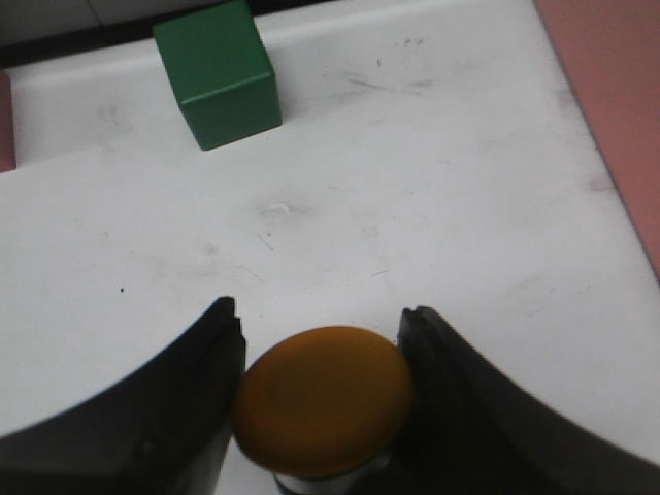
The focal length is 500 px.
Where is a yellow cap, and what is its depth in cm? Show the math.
Position in the image: (324, 399)
Opposite edges: (234, 431), (409, 373)
Size in the image = sqrt((409 - 234)^2 + (431 - 373)^2) = 184 px
Physical size: about 3.7 cm
Distance = focal length * physical size / size in the image = 500 * 3.7 / 184 = 10.1 cm
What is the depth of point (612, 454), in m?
0.07
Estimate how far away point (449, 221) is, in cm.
27.7
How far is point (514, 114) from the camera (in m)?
0.30
